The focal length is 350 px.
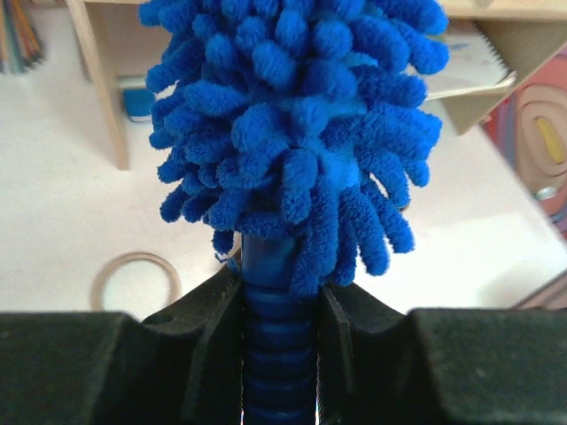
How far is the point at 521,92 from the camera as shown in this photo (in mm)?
645

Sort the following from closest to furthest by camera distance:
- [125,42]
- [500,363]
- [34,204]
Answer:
1. [500,363]
2. [34,204]
3. [125,42]

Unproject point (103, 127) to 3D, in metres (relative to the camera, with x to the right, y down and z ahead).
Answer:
(-0.245, -0.114, 0.469)

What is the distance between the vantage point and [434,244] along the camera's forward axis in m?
0.525

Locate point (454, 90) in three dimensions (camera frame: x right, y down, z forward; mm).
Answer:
(232, -166, 471)

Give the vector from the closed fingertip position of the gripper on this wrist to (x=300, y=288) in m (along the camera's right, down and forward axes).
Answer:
(0.007, 0.004, -0.051)

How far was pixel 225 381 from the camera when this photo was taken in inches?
2.97

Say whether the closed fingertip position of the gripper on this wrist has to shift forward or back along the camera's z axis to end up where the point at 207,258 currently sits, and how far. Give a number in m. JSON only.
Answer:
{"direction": "forward", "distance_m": 0.284}

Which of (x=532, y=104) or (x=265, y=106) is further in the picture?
(x=532, y=104)

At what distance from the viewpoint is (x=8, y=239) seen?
386mm

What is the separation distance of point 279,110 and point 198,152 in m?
0.024

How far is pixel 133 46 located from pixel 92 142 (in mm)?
172

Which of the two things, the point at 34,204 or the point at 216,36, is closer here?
the point at 216,36

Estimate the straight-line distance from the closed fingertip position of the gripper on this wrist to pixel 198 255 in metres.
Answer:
0.303

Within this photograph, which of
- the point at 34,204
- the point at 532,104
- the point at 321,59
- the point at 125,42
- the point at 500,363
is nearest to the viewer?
the point at 500,363

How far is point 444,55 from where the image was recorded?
0.091 meters

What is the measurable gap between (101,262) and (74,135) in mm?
182

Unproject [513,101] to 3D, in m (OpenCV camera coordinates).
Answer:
(0.442, -0.213, 0.663)

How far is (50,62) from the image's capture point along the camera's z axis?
491mm

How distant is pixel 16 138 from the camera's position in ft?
1.426

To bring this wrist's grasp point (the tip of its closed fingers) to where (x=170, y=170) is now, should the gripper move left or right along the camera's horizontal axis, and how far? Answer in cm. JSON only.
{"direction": "left", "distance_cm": 3.3}

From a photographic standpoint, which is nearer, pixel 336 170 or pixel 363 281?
pixel 336 170

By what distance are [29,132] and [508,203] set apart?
2.426 ft

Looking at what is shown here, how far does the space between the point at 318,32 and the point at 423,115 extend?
3.5cm

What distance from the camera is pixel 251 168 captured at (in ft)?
0.284

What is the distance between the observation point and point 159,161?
18.52 inches

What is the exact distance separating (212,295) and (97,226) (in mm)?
384
